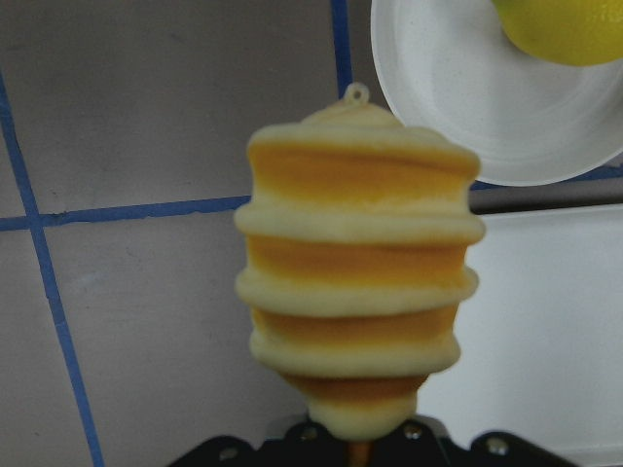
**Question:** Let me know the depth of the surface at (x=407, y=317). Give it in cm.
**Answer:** 11.2cm

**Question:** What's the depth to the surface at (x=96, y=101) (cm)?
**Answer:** 31.2cm

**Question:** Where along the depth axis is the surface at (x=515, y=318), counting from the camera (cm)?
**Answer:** 34.4cm

